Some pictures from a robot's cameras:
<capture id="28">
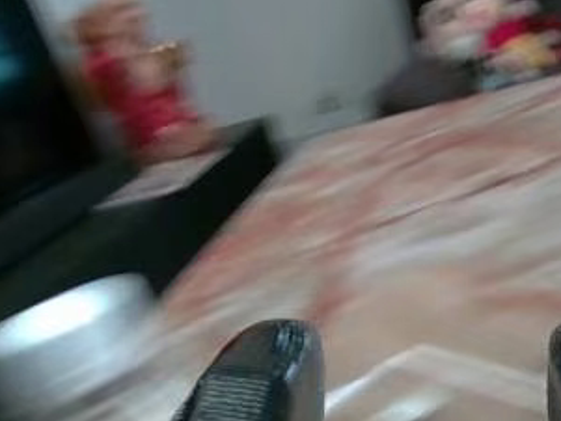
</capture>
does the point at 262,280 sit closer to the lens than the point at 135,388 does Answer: No
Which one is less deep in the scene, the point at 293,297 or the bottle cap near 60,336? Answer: bottle cap near 60,336
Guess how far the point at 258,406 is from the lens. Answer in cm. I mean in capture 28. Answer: 7.0
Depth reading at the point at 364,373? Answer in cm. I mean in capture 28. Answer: 38.6
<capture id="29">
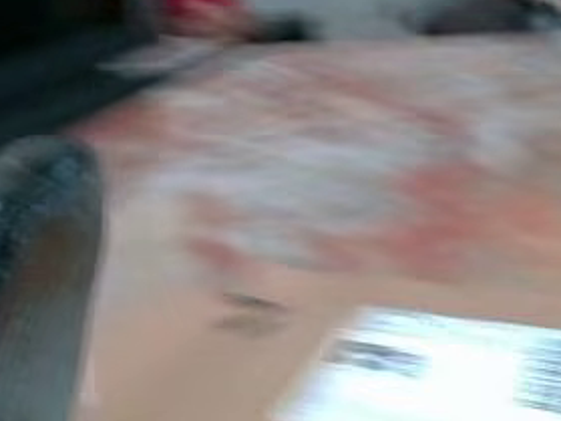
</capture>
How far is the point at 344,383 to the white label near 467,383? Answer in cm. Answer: 4.5
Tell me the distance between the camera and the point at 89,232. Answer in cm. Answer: 9.1
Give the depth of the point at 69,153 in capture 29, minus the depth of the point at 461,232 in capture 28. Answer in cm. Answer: -43.9
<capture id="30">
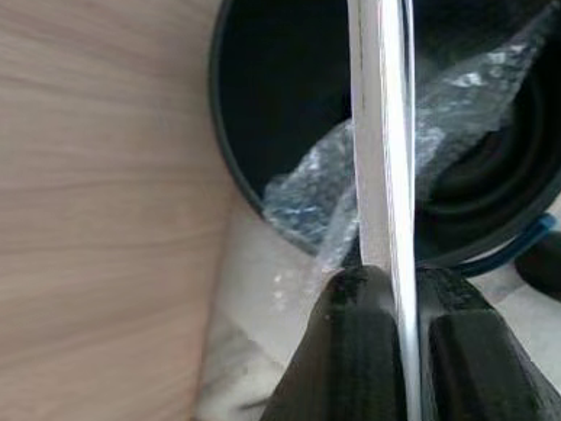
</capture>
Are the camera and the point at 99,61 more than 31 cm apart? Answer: Yes
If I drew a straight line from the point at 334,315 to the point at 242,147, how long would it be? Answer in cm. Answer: 38.6
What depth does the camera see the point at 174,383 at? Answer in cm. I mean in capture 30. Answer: 70.6
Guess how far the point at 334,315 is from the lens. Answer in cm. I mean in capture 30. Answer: 7.2
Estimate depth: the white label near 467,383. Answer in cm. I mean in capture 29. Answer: 29.6
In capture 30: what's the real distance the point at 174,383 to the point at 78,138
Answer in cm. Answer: 34.9
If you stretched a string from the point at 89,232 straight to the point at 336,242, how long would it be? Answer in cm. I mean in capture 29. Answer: 36.7
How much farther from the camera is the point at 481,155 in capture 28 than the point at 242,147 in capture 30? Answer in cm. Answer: 23.0
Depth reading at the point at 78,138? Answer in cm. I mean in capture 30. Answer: 47.4
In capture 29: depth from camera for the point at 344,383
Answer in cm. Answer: 30.5
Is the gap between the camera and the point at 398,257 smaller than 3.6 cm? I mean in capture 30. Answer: No
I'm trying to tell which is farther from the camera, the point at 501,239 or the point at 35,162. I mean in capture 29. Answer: point at 501,239
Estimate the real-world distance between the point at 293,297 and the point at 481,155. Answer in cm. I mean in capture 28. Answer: 26.2
